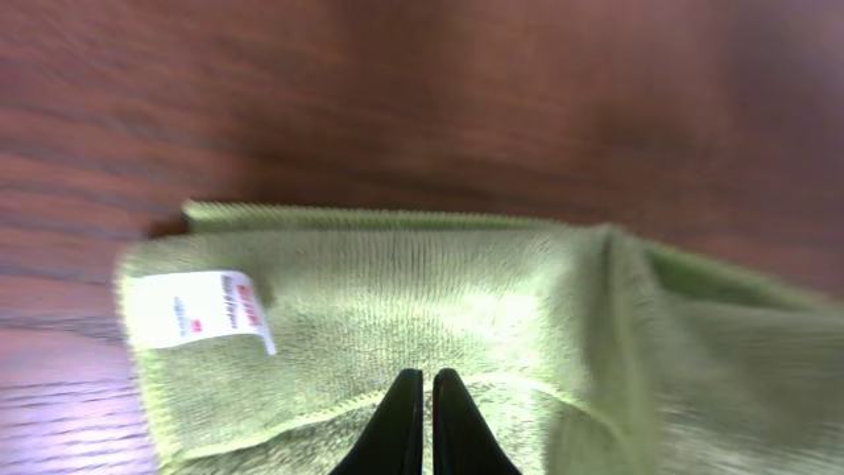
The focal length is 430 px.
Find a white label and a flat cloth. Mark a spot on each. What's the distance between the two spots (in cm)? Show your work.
White label: pixel (198, 310), depth ≈ 12.9 cm
Flat cloth: pixel (435, 285), depth ≈ 16.5 cm
Difference across the image ≈ 7.3 cm
Depth difference = 16.5 - 12.9 = 3.6 cm
Distance = sqrt(difference across the image^2 + depth difference^2) = sqrt(7.3^2 + 3.6^2) = 8.1 cm
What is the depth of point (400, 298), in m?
0.161
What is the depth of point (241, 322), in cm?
13.5
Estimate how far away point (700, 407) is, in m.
0.164
